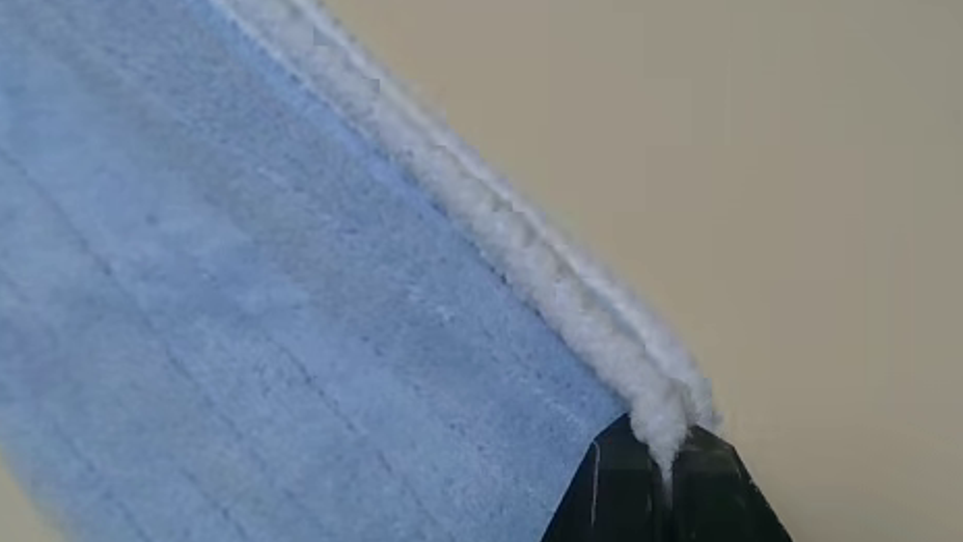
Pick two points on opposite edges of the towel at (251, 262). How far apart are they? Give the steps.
Physical span: about 9.5 cm
Edge pixels: (33, 491), (408, 100)
Apparent span = sqrt((408 - 33)^2 + (491 - 100)^2) = 542 px
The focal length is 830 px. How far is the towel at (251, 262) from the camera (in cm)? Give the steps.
Distance = focal length * physical span / apparent span = 830 * 9.5 / 542 = 14.5 cm
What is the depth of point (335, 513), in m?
0.132
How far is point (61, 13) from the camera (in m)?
0.156
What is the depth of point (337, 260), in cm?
14.2
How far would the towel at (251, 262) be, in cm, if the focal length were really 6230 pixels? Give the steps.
Distance = focal length * physical span / apparent span = 6230 * 9.5 / 542 = 109.2 cm
